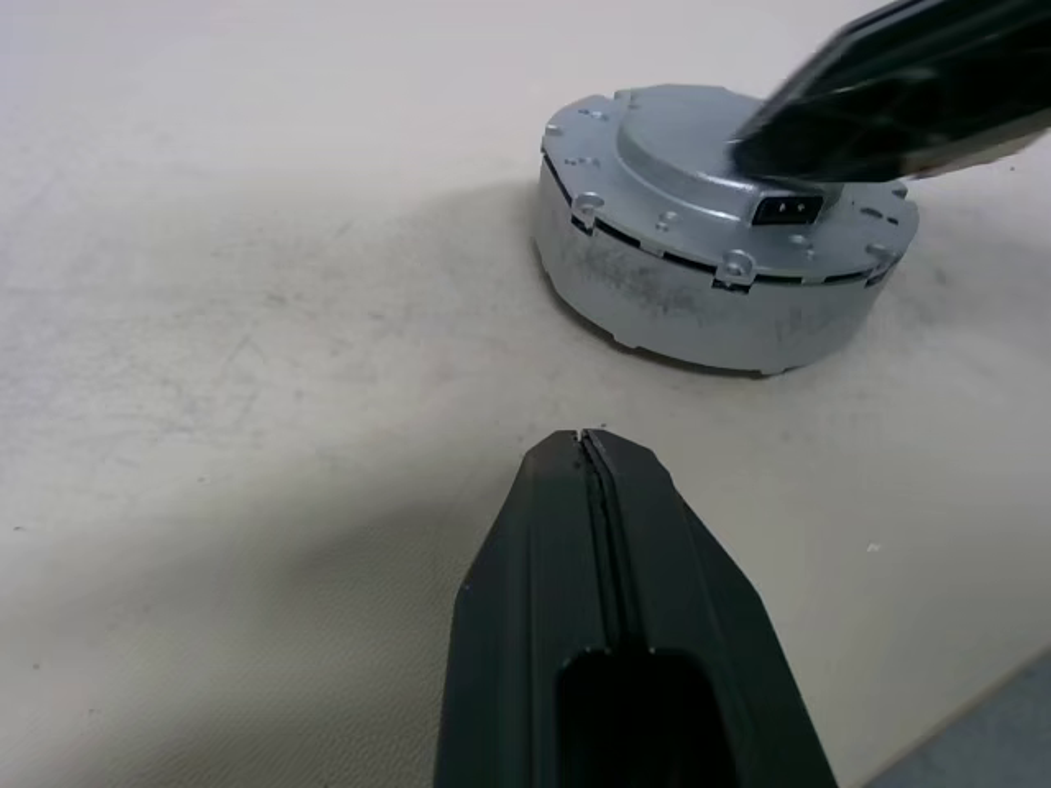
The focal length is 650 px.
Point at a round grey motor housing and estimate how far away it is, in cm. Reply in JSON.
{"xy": [713, 266], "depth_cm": 13.5}
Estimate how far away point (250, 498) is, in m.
0.12
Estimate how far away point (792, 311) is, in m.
0.14
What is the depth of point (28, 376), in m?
0.14
